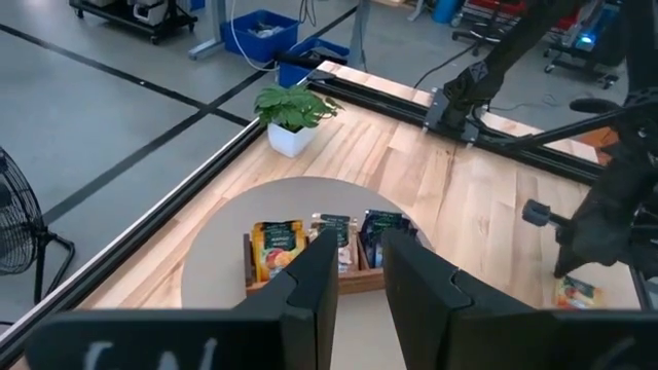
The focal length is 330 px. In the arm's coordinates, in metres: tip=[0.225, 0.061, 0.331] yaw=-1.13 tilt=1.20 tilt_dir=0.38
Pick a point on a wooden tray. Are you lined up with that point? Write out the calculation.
Wooden tray: at (364, 281)
Spot straight below the gripper: below the picture
Gap right in the picture ≈ 0.077 m
Gap up in the picture ≈ 0.186 m
Picture right, in the arm's axes = (cos(yaw), sin(yaw)) = (cos(-1.13), sin(-1.13)) = (0.427, -0.904)
Picture up, in the arm's axes = (-sin(yaw), cos(yaw)) = (0.904, 0.427)
Move = gap right × picture right + gap up × picture up = 0.077 × (0.427, -0.904) + 0.186 × (0.904, 0.427) = (0.201, 0.010) m
Target = tip + move = (0.225, 0.061) + (0.201, 0.010) = (0.426, 0.071) m
Distance to move = √(0.201² + 0.010²) = 0.201 m
Lined up (within 0.02 m)? 0.201 ≥ 0.02, so no
